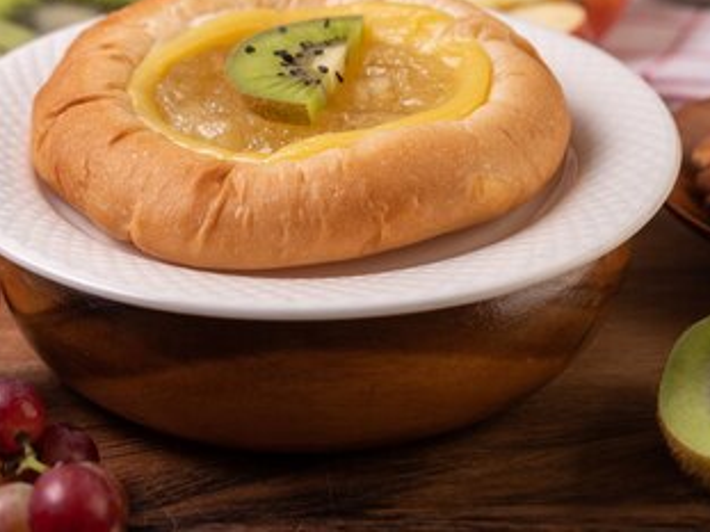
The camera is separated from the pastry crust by five hundred ninety-eight millimetres.
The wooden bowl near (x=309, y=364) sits five hundred ninety-three millimetres from the camera.
